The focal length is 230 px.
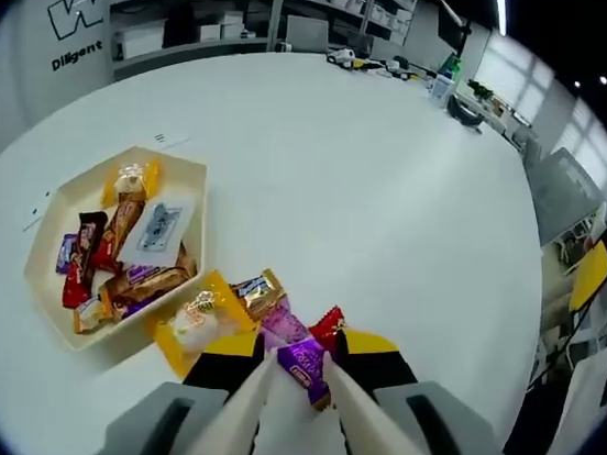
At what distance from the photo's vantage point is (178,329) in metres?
0.120

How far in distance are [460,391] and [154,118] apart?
556 millimetres

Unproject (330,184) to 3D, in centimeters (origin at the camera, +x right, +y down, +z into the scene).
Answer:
(3.1, -5.0, 26.5)

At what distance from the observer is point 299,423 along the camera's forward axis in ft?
0.369

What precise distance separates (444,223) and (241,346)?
0.282 meters

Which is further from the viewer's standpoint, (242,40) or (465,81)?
(465,81)

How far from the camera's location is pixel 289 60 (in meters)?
0.724

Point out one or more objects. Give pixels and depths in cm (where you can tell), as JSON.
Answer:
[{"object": "table", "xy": [381, 187], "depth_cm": 28.1}, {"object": "gold-wrapped candy", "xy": [258, 290], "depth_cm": 16.3}, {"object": "yellow packet", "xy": [202, 321], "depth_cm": 13.1}, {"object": "purple candy", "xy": [307, 364], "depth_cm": 12.9}, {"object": "tray", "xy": [50, 210]}, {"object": "white packet", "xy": [159, 226], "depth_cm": 16.7}]

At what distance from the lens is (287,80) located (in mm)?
519

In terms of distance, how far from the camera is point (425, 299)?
7.47 inches

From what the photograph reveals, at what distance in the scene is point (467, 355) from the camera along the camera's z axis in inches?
6.14

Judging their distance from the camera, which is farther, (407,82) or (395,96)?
(407,82)

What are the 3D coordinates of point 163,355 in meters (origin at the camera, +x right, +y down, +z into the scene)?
(-0.098, 0.090, 0.122)

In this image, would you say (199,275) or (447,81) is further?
(447,81)

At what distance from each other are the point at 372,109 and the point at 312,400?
1.817ft

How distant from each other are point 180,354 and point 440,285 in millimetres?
235

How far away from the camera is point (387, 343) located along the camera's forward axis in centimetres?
8.6

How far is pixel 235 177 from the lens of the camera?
24.4cm
